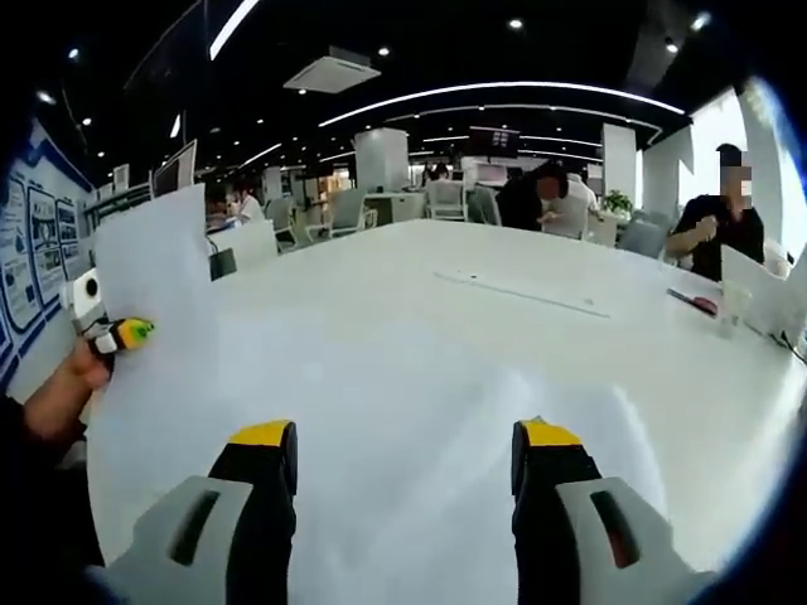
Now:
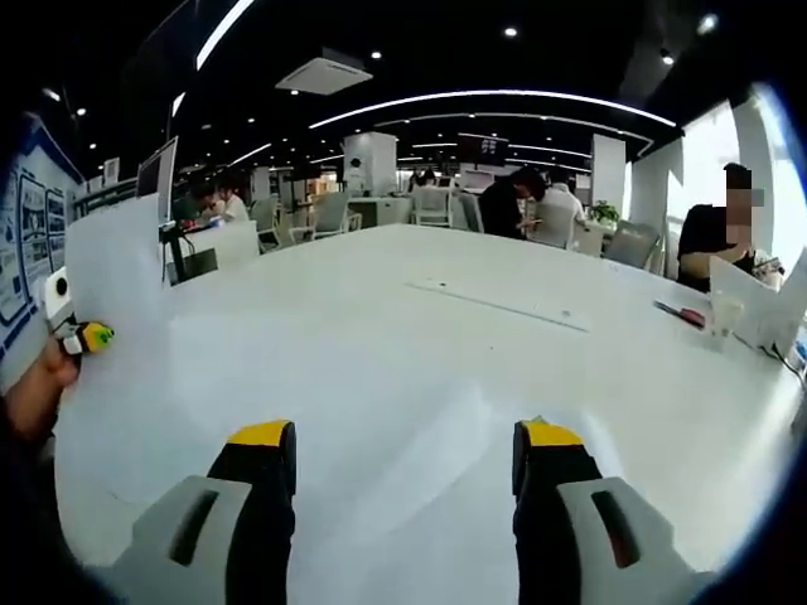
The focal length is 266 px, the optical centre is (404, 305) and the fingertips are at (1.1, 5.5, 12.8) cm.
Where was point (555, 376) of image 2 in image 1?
[582, 359]
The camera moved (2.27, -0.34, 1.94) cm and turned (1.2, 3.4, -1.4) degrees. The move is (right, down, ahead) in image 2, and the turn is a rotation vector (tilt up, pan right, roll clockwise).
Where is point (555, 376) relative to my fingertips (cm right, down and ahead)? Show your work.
Match in image 1: (582, 359)
Lens distortion: too large to triangulate
Estimated depth ≈ 21.6 cm
Right of the camera ≈ 14.3 cm
Down from the camera ≈ 6.7 cm
From the fingertips = (right, down, depth) - fingertips = (14.3, 6.7, 21.6) - (1.1, 5.5, 12.8) = (13.2, 1.2, 8.8) cm
Between the fingers? no
